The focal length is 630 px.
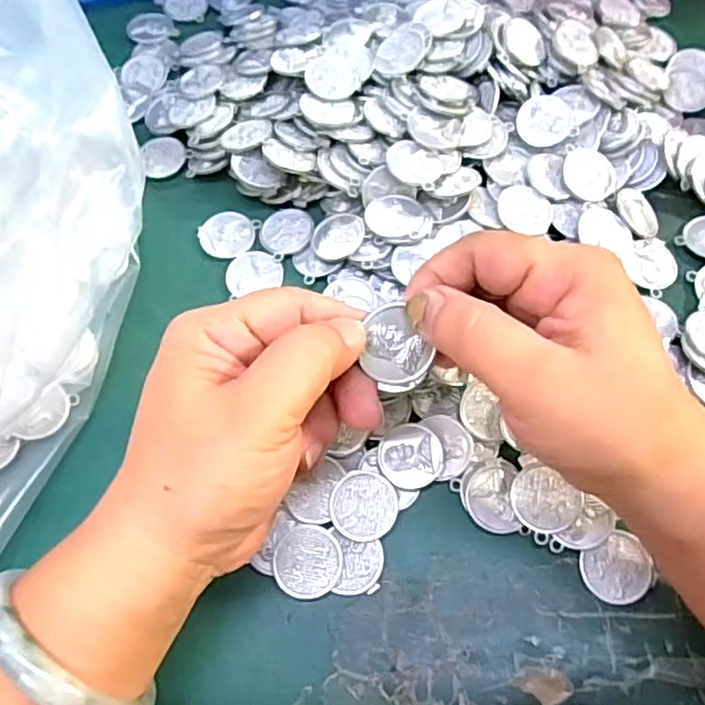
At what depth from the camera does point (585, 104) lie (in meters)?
0.347

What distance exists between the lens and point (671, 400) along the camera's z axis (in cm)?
19.3

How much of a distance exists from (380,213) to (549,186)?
92 mm

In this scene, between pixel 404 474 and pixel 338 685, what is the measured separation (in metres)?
0.089

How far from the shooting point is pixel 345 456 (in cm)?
28.4

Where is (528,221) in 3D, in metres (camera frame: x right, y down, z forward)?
(0.092, -0.068, 0.328)

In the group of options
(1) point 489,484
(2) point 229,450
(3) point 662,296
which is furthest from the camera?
(3) point 662,296

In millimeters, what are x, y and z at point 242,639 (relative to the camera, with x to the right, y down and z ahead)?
(-45, 118, 259)

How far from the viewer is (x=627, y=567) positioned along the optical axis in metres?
0.265

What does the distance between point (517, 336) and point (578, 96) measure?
22.2 cm

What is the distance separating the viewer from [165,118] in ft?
1.207

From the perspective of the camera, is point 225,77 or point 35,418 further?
point 225,77

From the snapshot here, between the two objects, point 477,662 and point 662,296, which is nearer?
point 477,662

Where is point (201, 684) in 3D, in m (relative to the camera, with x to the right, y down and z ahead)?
(-0.061, 0.133, 0.251)

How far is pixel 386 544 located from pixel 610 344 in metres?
0.134

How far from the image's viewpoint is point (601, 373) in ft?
0.615

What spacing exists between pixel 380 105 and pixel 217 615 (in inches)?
10.45

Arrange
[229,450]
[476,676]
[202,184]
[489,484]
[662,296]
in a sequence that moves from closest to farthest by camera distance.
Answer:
[229,450], [476,676], [489,484], [662,296], [202,184]

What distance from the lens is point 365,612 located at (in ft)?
0.859

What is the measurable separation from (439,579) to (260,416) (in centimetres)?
13.0

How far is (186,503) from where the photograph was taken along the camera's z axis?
187 mm

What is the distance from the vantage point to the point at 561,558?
10.55 inches
